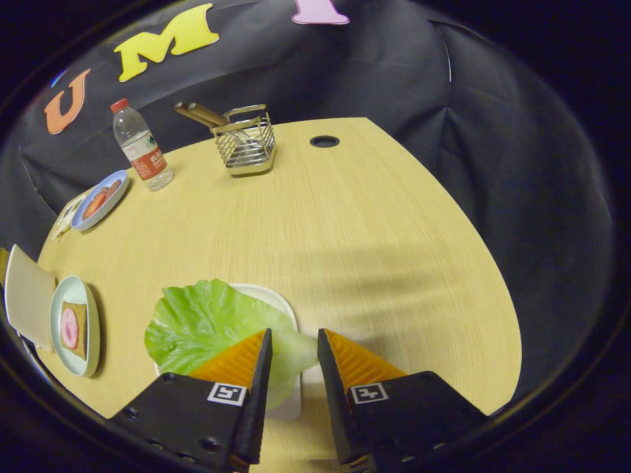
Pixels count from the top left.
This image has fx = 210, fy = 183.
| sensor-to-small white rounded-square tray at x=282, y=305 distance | 15.8 centimetres |
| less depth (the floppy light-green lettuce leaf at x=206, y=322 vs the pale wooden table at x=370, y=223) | the floppy light-green lettuce leaf |
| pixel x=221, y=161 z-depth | 34.6 centimetres |
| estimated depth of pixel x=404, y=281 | 17.1 centimetres |
